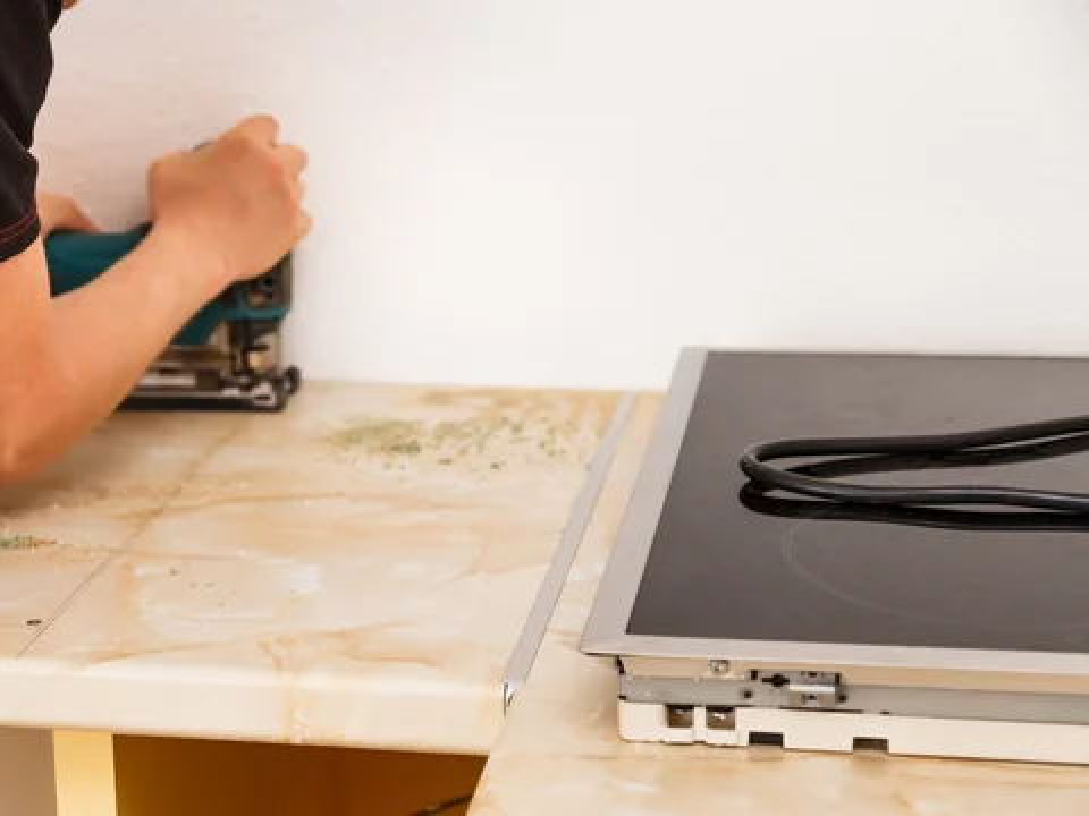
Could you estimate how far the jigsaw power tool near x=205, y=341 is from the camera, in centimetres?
176.5 centimetres
